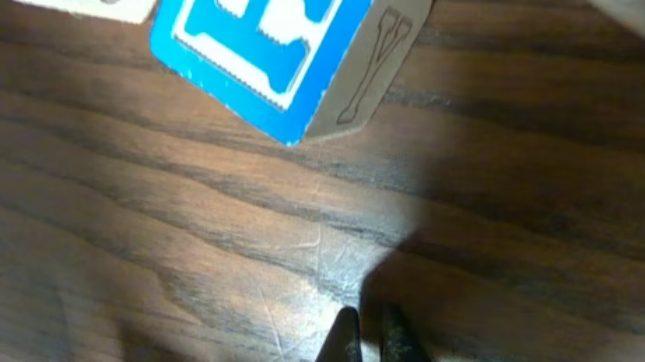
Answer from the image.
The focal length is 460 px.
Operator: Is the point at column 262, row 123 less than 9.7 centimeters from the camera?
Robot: Yes.
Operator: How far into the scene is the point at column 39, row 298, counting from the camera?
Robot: Roughly 14.4 centimeters.
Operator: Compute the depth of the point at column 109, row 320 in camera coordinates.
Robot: Roughly 13.3 centimeters.
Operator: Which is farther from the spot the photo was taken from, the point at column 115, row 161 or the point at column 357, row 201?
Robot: The point at column 115, row 161.
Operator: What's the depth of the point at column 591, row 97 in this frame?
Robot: Roughly 7.5 centimeters.
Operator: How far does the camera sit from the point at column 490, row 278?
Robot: Roughly 8.7 centimeters.
